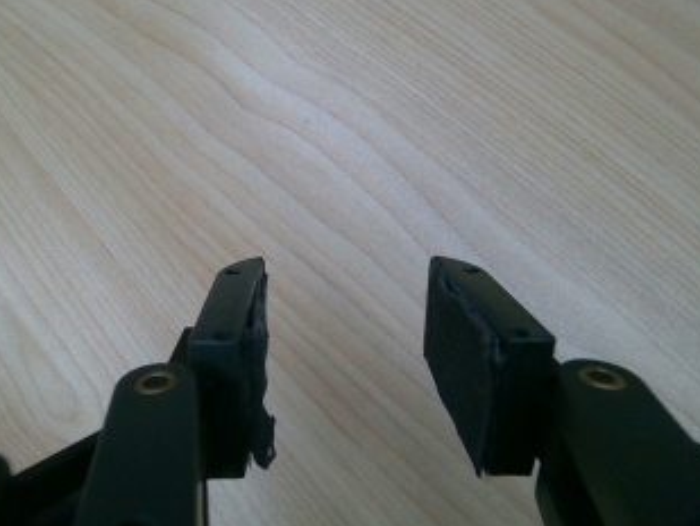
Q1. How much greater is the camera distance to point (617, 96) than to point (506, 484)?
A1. ~3.9 cm

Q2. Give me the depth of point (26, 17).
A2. ~18.7 cm

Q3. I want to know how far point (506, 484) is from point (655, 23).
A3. ~17.4 cm

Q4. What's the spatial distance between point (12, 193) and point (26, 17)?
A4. ~8.0 cm

